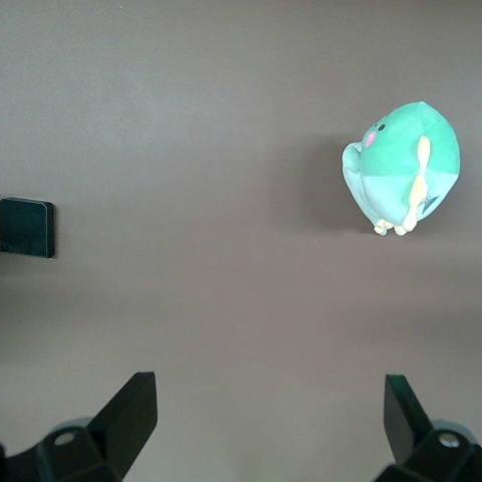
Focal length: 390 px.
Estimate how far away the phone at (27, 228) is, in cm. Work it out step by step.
Actual size ≈ 8.3 cm
Endpoints: (27, 199), (27, 254)
Apparent size = 254 - 199 = 55 px
Depth = focal length × actual size / apparent size = 390 × 8.3 / 55 = 58.9 cm
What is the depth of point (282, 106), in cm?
54.4
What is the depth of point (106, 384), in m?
0.629
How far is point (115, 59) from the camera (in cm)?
54.0
